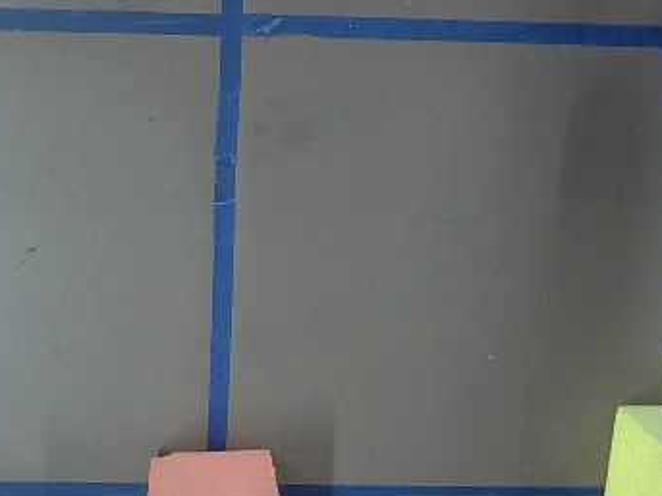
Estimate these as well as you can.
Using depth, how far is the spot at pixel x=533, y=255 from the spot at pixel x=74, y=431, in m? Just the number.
0.248
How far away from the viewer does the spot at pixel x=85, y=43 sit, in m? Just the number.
0.404
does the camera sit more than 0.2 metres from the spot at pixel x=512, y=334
yep
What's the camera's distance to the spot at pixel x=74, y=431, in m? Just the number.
0.449
